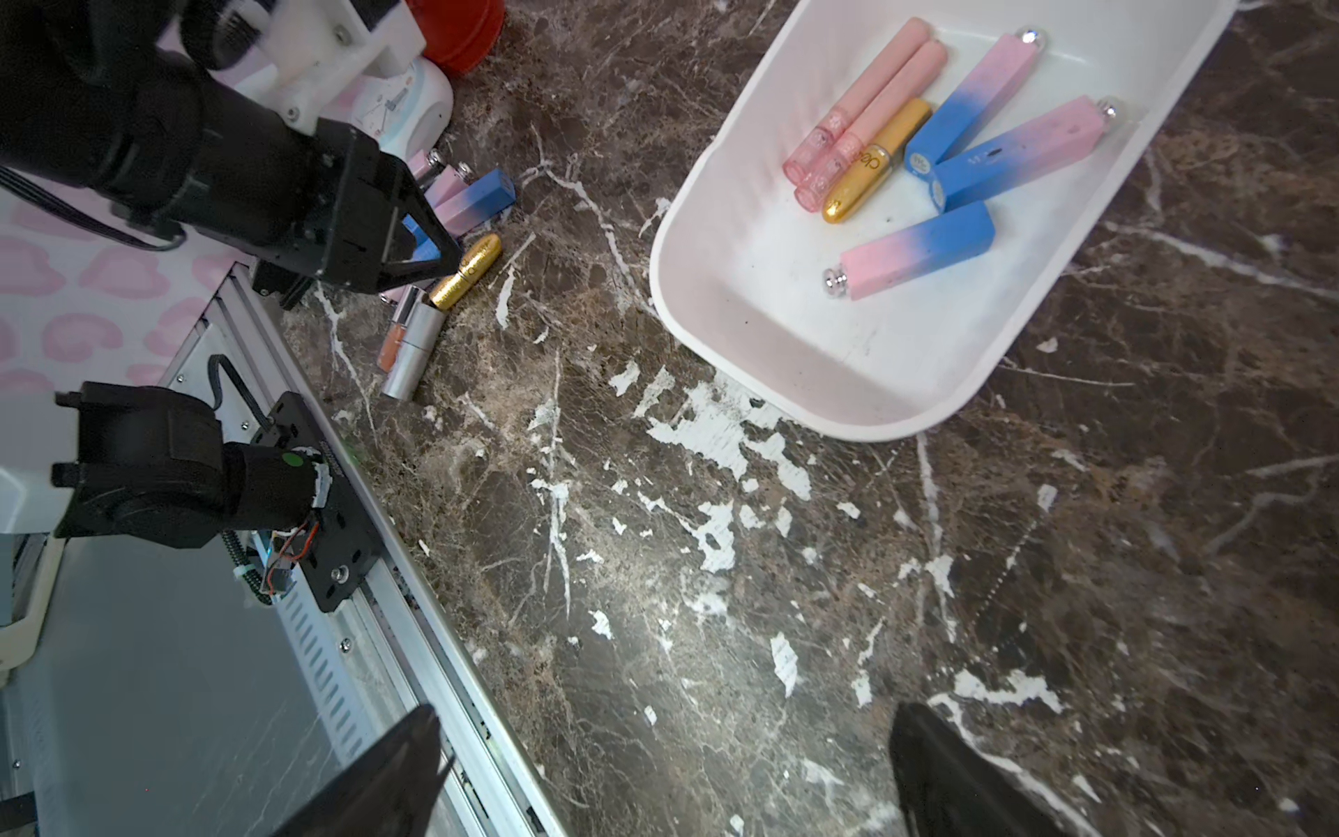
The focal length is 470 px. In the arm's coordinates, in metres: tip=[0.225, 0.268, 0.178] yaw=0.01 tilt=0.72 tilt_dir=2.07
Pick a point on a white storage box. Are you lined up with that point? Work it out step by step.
White storage box: at (872, 367)
Where the gripper would land, going straight down: (788, 569)
Gap right in the picture ≈ 0.047 m
Gap up in the picture ≈ 0.102 m
Picture right, in the arm's axes = (cos(yaw), sin(yaw)) = (cos(0.01), sin(0.01)) = (1.000, 0.010)
Picture up, in the arm's axes = (-sin(yaw), cos(yaw)) = (-0.010, 1.000)
Move = gap right * picture right + gap up * picture up = 0.047 * (1.000, 0.010) + 0.102 * (-0.010, 1.000) = (0.046, 0.102) m
New position = tip + move = (0.225, 0.268) + (0.046, 0.102) = (0.271, 0.370) m
Distance to move = sqrt(0.046^2 + 0.102^2) = 0.112 m
Lined up (within 0.02 m)? 0.112 >= 0.02, so no
